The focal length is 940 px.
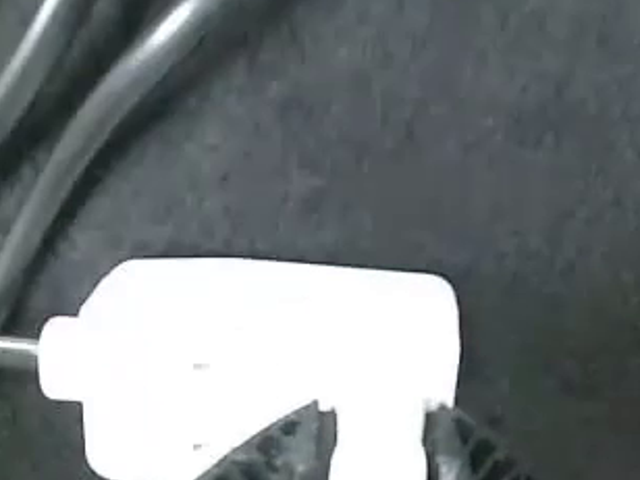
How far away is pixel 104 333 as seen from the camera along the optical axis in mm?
126

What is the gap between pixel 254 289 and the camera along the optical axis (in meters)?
0.125

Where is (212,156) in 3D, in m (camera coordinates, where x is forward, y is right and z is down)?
(0.128, -0.014, -0.011)

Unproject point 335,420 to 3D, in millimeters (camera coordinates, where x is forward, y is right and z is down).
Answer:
(125, 2, 24)

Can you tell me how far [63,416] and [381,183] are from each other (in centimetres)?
6.1

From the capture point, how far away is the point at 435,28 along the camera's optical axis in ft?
0.387

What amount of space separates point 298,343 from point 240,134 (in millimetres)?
28

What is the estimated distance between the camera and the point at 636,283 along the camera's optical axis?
12.4 cm

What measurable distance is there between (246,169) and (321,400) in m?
0.032

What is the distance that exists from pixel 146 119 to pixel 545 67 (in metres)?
0.052

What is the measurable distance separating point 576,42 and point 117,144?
0.061 m

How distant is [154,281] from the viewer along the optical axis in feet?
0.430

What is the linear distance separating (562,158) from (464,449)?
40 millimetres

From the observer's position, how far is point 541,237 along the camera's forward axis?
124 millimetres

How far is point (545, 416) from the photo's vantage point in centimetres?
13.3

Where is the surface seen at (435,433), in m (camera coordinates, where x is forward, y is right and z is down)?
(0.124, 0.015, 0.026)

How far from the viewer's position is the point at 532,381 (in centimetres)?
13.2

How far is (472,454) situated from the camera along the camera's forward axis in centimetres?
12.0
